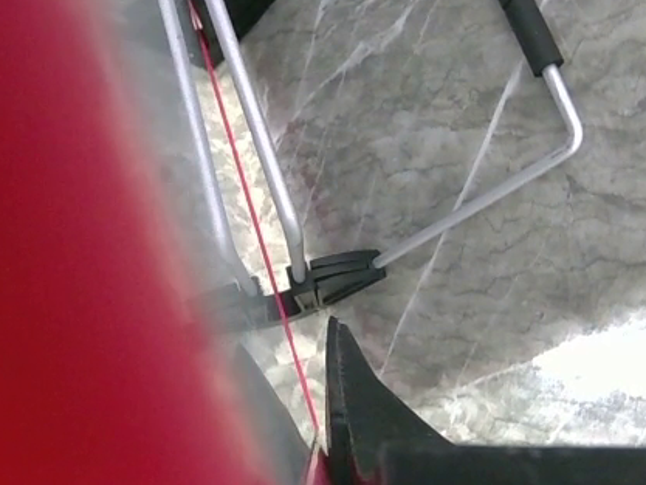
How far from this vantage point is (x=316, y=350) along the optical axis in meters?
0.297

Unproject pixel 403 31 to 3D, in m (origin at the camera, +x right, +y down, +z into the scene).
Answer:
(0.033, -0.086, 0.249)

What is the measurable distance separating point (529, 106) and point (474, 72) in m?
0.026

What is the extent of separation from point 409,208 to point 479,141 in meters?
0.041

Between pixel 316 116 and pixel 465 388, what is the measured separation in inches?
5.50

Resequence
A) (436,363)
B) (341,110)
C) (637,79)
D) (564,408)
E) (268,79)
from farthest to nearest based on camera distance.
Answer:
(268,79) → (341,110) → (436,363) → (564,408) → (637,79)

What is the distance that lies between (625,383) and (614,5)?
0.396 feet

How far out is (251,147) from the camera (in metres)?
0.324

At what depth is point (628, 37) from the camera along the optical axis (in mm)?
188

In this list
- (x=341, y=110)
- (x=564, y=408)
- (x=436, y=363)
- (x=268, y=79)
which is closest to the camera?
(x=564, y=408)

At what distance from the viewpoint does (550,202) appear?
210 mm

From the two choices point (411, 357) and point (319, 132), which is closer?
point (411, 357)

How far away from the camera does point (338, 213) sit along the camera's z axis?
0.931ft

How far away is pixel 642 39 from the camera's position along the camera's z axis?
18.5 centimetres

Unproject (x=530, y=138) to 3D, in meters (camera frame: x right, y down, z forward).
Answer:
(0.073, -0.036, 0.213)

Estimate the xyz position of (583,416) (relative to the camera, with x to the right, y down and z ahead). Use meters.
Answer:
(0.089, 0.060, 0.207)

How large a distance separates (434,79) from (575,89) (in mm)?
57

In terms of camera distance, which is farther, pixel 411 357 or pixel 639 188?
pixel 411 357

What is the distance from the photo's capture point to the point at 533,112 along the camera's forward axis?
0.212 meters

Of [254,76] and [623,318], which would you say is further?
[254,76]

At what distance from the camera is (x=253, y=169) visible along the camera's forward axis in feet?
1.064

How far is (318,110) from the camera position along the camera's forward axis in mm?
287

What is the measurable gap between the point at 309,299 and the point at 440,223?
0.064 metres
